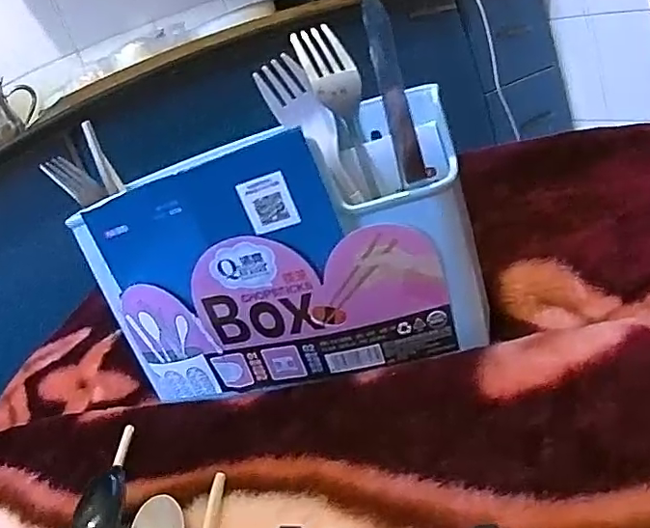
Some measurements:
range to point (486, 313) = 27.4 centimetres.
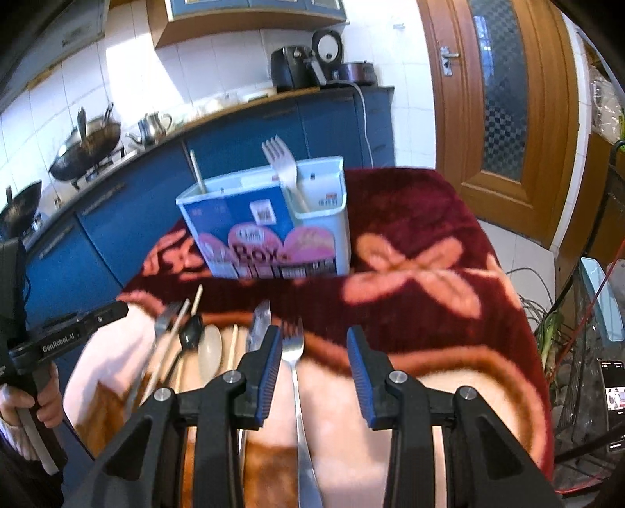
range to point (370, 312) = 21.6 centimetres.
